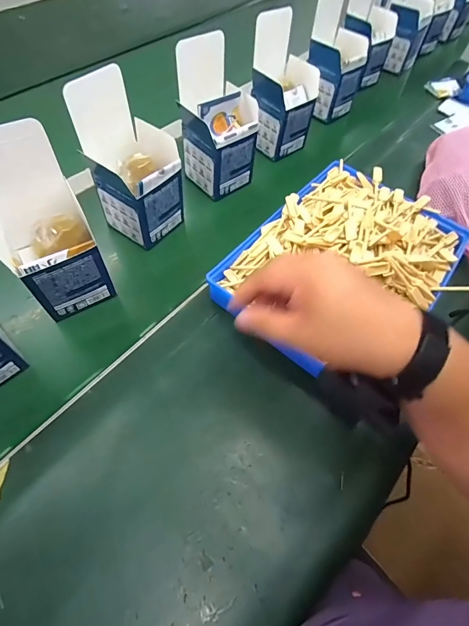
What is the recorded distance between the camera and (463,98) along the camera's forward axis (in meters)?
0.736

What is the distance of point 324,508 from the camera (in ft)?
1.121

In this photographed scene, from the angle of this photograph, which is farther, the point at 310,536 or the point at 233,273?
the point at 233,273

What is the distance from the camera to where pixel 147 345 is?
0.391 metres

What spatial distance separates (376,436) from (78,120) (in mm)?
464

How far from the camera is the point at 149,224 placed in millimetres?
454

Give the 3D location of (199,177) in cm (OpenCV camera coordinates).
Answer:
(-5.5, -21.3, 54.0)

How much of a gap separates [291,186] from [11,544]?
27.12 inches

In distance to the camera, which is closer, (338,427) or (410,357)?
(410,357)

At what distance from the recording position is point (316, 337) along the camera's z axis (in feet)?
0.840

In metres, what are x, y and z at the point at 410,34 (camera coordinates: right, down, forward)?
(0.396, -0.628, 0.772)

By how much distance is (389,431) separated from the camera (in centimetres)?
34.8

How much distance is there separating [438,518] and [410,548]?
2.47 inches

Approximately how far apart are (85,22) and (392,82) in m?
0.798

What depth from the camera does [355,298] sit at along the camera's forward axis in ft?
0.810

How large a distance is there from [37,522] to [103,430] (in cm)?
9.4

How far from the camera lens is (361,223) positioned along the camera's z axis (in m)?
0.434

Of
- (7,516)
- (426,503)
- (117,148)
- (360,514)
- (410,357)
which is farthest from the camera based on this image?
(426,503)

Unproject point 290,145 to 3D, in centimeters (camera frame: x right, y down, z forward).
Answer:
(9.9, -29.9, 60.9)

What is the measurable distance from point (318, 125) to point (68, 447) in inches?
28.14

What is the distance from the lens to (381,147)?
0.652 metres

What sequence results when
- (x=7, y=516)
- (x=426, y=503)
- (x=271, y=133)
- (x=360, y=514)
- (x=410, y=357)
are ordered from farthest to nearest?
1. (x=271, y=133)
2. (x=426, y=503)
3. (x=360, y=514)
4. (x=7, y=516)
5. (x=410, y=357)

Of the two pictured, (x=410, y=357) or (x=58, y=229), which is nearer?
(x=410, y=357)
